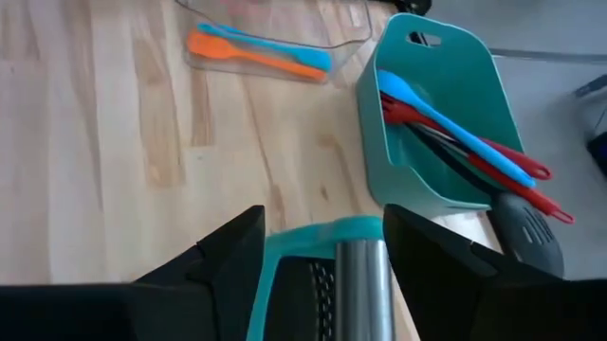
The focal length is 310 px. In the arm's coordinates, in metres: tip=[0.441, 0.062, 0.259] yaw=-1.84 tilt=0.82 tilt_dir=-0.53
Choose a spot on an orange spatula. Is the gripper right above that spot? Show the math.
Orange spatula: pixel (211, 46)
Where the gripper would land: (248, 278)
Gap right in the picture ≈ -0.075 m
Gap up in the picture ≈ 0.308 m
Picture right, in the arm's axes = (cos(yaw), sin(yaw)) = (cos(-1.84), sin(-1.84)) = (-0.266, -0.964)
Picture up, in the arm's axes = (-sin(yaw), cos(yaw)) = (0.964, -0.266)
Move = gap right · picture right + gap up · picture up = -0.075 · (-0.266, -0.964) + 0.308 · (0.964, -0.266) = (0.317, -0.010) m
Goal = tip + move = (0.441, 0.062) + (0.317, -0.010) = (0.758, 0.052) m
Length of the move = √(0.317² + (-0.010)²) = 0.317 m
Lined up (within 0.02 m)? 0.317 ≥ 0.02, so no
